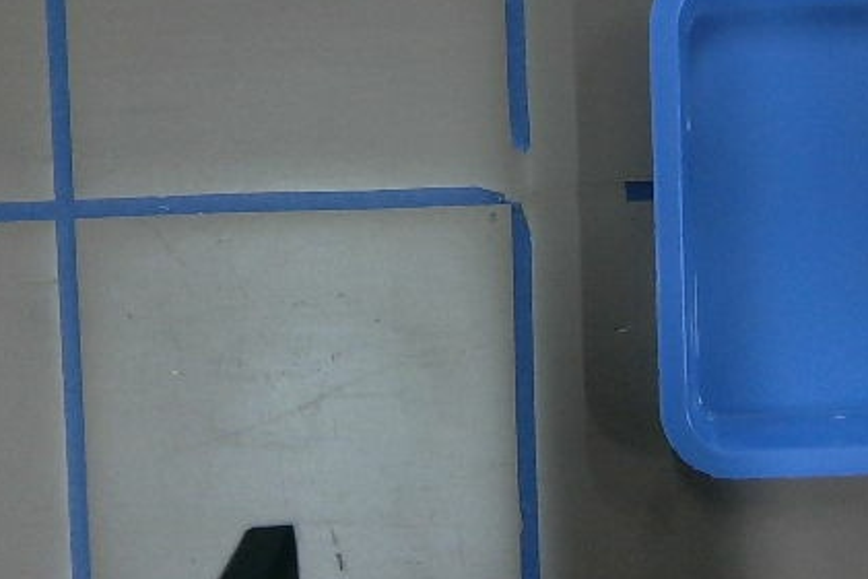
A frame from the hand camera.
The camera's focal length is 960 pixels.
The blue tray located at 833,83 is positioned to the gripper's right.
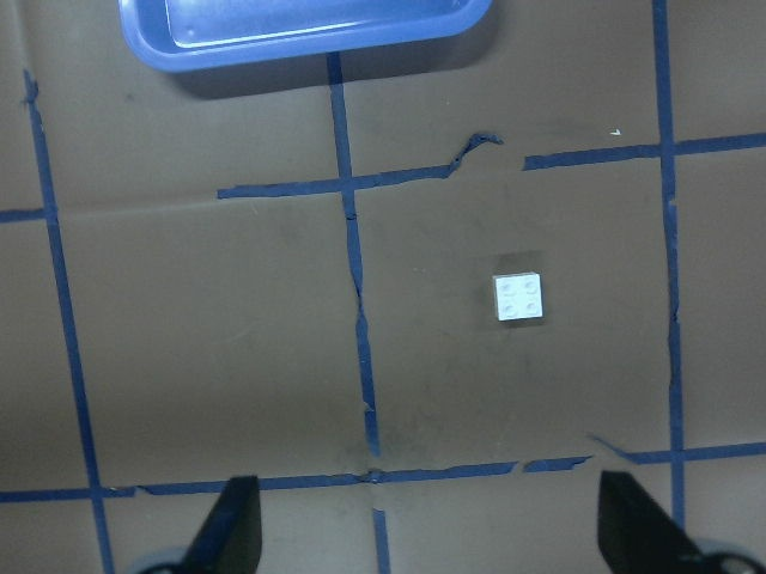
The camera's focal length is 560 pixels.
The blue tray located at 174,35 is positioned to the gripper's left.
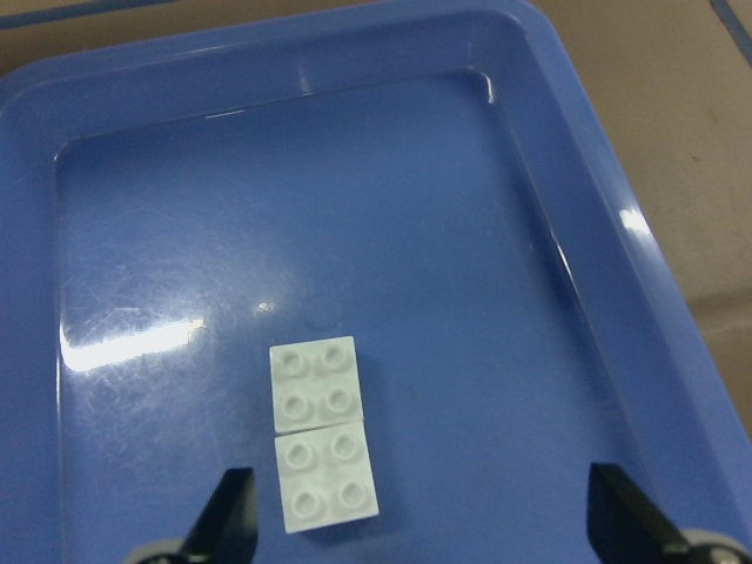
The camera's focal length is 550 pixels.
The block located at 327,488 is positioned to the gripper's left.
